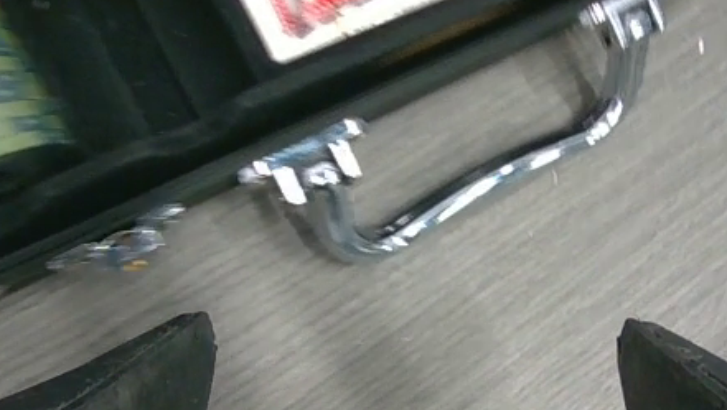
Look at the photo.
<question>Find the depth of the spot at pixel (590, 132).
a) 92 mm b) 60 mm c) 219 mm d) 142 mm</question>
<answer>c)</answer>
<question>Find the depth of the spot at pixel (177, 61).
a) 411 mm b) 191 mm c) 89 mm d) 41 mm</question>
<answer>b)</answer>
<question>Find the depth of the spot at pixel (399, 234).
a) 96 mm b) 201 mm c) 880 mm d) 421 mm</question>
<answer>b)</answer>
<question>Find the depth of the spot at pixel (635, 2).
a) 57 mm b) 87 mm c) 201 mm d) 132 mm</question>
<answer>c)</answer>
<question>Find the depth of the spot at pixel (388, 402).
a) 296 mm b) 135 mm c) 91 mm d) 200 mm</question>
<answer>d)</answer>
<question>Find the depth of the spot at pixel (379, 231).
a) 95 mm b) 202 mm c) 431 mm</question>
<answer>b)</answer>
